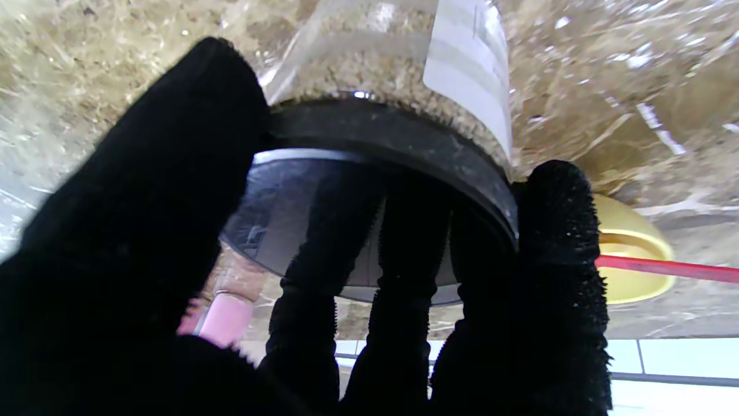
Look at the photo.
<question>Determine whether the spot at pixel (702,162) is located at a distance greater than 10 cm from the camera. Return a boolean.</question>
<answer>True</answer>
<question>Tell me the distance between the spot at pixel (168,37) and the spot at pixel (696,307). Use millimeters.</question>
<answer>approx 457 mm</answer>
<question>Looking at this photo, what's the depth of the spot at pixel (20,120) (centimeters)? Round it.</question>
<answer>I'd estimate 24 cm.</answer>
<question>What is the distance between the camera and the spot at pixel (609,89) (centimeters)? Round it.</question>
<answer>Depth: 15 cm.</answer>
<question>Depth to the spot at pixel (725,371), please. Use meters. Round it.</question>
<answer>Close to 0.36 m.</answer>
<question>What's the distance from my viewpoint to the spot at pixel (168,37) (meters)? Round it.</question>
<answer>Its depth is about 0.16 m.</answer>
